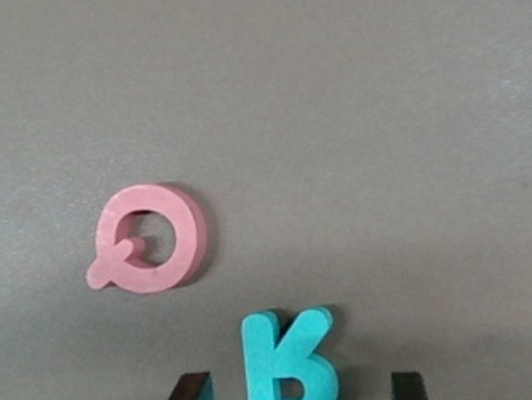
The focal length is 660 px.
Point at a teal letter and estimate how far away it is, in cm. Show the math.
Pixel: (275, 360)
Edge pixels: (245, 375), (333, 366)
Apparent size = sqrt((333 - 245)^2 + (375 - 366)^2) = 88 px
True size ≈ 2.5 cm
Depth = focal length * true size / apparent size = 660 * 2.5 / 88 = 18.8 cm
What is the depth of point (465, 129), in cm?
19.1
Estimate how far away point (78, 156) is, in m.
0.206
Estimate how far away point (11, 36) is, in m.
0.211
